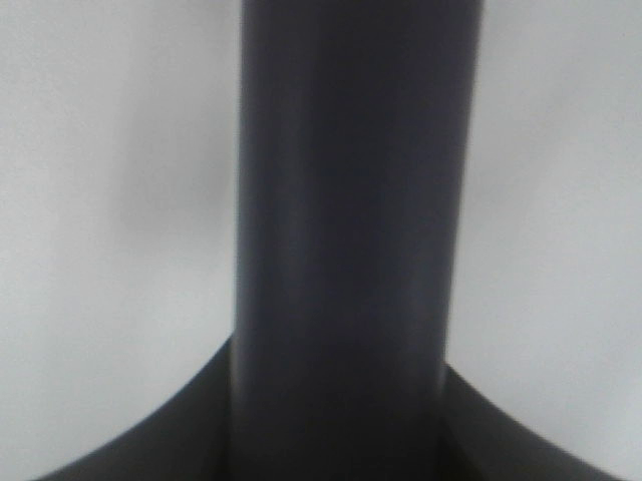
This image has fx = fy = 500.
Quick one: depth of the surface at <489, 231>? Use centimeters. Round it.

Roughly 23 centimeters

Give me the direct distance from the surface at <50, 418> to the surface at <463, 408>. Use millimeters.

Roughly 200 millimeters

